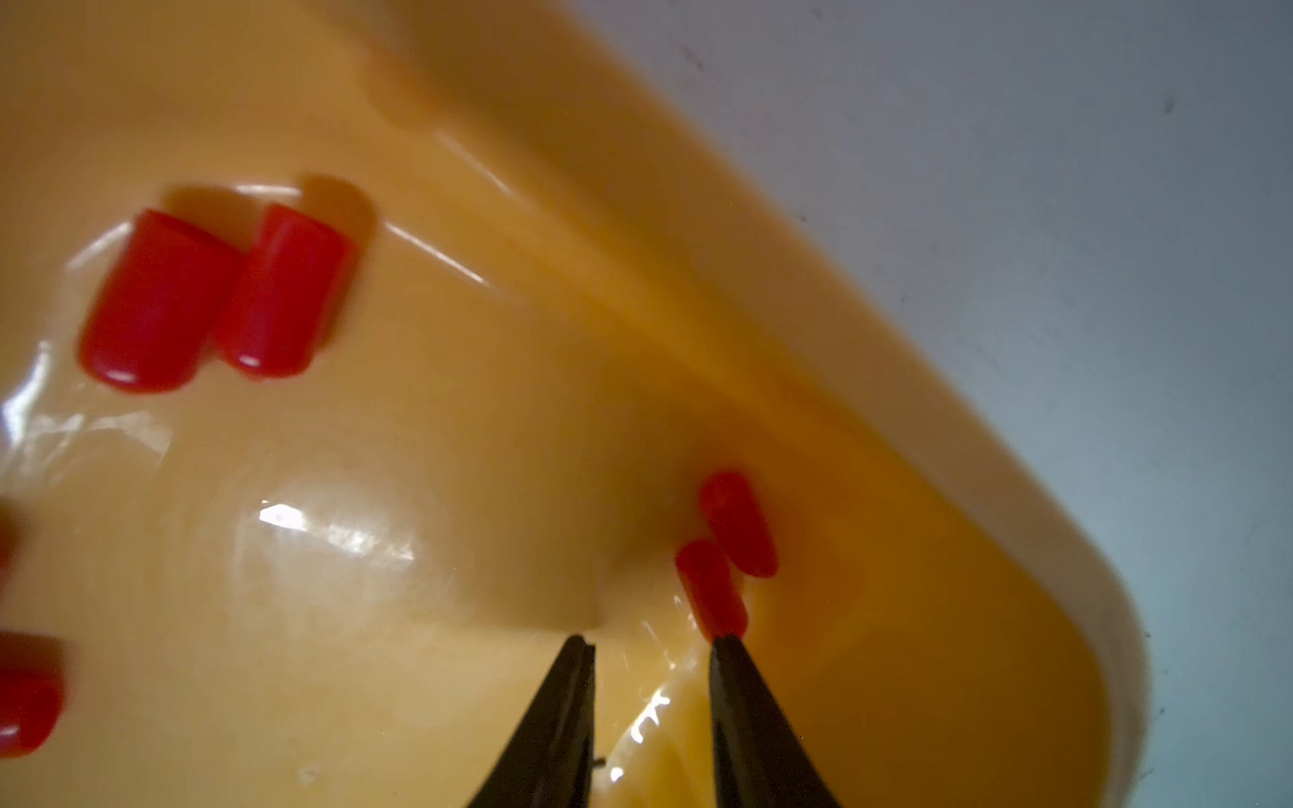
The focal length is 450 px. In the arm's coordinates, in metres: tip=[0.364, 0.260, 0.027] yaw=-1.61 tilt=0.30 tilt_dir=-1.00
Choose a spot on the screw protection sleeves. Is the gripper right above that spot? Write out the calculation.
Screw protection sleeves: pixel (711, 588)
Where the gripper would land: (640, 626)
Gap right in the image ~ 0.016 m
Gap up in the image ~ 0.010 m
Image right, in the arm's axes = (cos(yaw), sin(yaw)) = (cos(-1.61), sin(-1.61)) = (-0.039, -0.999)
Image up, in the arm's axes = (-sin(yaw), cos(yaw)) = (0.999, -0.039)
Move = gap right * image right + gap up * image up = 0.016 * (-0.039, -0.999) + 0.010 * (0.999, -0.039) = (0.009, -0.016) m
Target = tip + move = (0.364, 0.260) + (0.009, -0.016) = (0.373, 0.244) m
Distance to move = sqrt(0.009**2 + (-0.016)**2) = 0.018 m
Lined up (within 0.02 m)? 0.018 < 0.02, so yes
